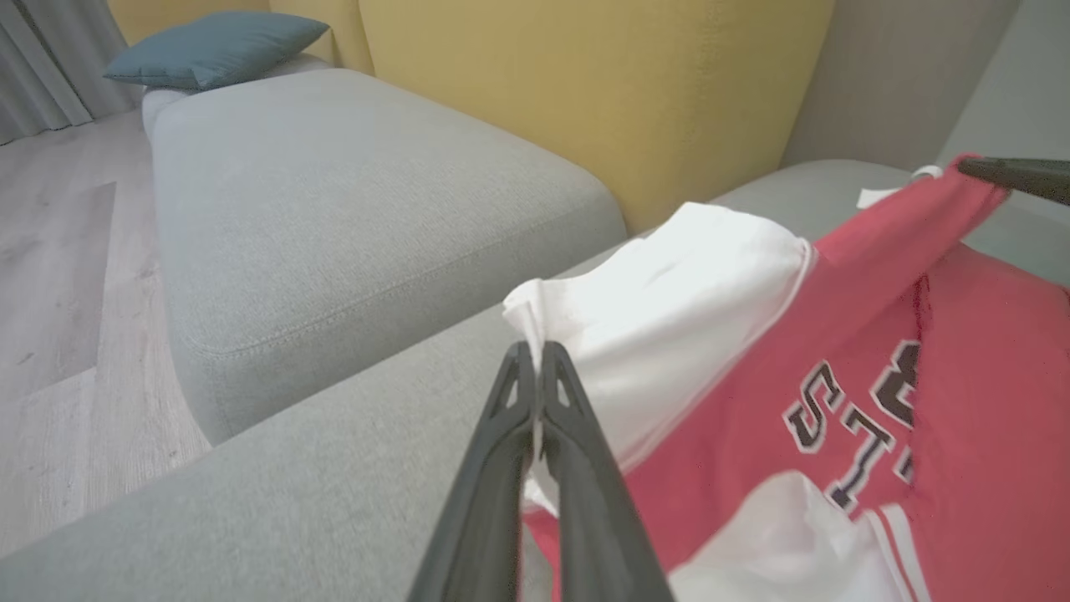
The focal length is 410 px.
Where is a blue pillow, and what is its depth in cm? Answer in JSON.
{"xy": [218, 45], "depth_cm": 106.5}
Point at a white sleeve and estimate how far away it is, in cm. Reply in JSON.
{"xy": [669, 293], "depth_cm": 15.0}
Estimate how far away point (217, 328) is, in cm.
36.7
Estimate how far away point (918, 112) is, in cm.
54.7
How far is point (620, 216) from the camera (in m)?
0.602
